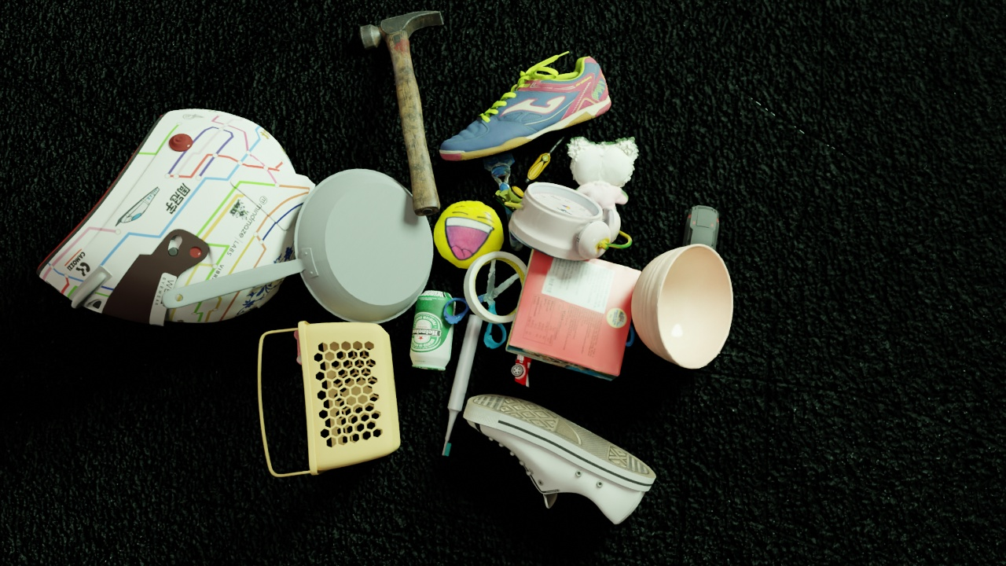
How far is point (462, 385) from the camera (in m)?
0.945
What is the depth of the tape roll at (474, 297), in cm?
94.6
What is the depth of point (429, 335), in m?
0.926
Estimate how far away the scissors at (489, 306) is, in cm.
95.1
